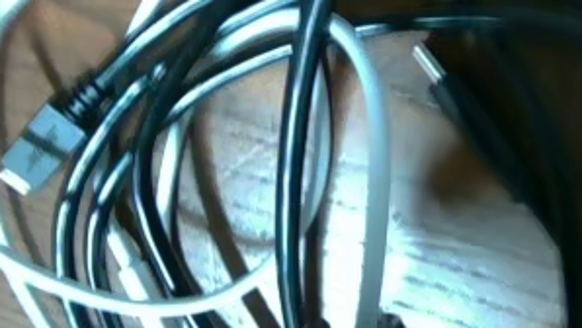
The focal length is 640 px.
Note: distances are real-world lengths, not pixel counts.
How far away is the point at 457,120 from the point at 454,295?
0.034 meters

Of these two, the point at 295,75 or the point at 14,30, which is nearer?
the point at 295,75

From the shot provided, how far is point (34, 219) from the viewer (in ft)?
0.485

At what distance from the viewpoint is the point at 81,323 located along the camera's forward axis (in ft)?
0.473

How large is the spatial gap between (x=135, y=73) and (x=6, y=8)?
0.032 metres

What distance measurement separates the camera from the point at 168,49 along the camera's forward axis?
0.403 feet

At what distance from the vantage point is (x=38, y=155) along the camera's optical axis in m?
0.139

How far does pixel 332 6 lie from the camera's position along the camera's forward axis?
0.107m

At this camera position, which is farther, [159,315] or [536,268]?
[159,315]

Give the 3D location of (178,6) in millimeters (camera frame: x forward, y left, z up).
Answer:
(119, 21, 29)

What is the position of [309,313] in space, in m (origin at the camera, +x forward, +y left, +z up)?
(0.129, -0.004, -0.030)

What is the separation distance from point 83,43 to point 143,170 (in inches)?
1.15

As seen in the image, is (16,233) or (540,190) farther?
(16,233)

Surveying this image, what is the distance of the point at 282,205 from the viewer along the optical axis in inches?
4.60

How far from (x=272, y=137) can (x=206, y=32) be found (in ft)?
0.076

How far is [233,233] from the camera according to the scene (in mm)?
131

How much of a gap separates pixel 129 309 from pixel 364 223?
0.052 meters

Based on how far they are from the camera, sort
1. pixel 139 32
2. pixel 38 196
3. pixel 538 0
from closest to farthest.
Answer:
pixel 538 0
pixel 139 32
pixel 38 196

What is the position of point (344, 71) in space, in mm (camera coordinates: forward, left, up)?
(114, -10, 17)

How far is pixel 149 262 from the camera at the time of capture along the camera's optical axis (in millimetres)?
138

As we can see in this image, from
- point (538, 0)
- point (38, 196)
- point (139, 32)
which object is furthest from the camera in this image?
point (38, 196)

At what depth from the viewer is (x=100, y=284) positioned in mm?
140

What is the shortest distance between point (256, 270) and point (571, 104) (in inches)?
2.65
